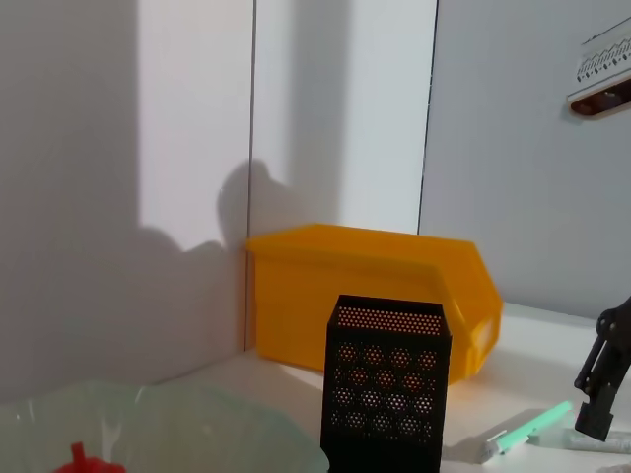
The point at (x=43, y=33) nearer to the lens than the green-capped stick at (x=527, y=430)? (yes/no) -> yes
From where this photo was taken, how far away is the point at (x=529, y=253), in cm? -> 85.0 cm
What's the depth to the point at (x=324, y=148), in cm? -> 67.9 cm
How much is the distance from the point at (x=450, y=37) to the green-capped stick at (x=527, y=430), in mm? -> 611 mm
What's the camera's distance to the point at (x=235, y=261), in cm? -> 57.6 cm
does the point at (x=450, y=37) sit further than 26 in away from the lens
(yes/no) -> yes
